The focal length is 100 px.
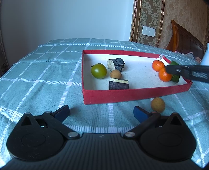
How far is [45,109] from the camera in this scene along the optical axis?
0.471 ft

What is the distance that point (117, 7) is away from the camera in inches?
25.24

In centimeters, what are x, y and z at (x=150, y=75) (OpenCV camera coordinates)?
(14.1, -2.2, 25.8)

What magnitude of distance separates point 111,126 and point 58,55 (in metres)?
0.31

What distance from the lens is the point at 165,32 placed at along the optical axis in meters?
0.87

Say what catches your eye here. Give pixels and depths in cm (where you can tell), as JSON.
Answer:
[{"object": "small brown fruit", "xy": [115, 74], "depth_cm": 20.4}, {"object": "wooden headboard", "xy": [185, 39]}, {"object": "green tomato", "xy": [98, 71], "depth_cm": 20.4}, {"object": "red box", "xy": [130, 96], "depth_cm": 16.2}, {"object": "brown round fruit", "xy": [157, 105], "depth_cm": 14.5}]

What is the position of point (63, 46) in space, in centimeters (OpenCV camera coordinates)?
(-18.5, -17.7, 42.7)

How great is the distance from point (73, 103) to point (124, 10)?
87.7 centimetres

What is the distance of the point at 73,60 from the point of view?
29.8 centimetres

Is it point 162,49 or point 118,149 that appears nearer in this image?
point 118,149

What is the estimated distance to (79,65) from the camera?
275 mm

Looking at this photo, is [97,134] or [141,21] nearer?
[97,134]

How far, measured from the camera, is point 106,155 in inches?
1.65

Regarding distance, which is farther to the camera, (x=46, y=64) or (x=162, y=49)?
(x=162, y=49)

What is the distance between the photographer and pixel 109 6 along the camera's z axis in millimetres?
623

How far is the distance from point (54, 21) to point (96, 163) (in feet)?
2.78

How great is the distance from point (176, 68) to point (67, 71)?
0.813ft

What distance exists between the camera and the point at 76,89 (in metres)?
0.19
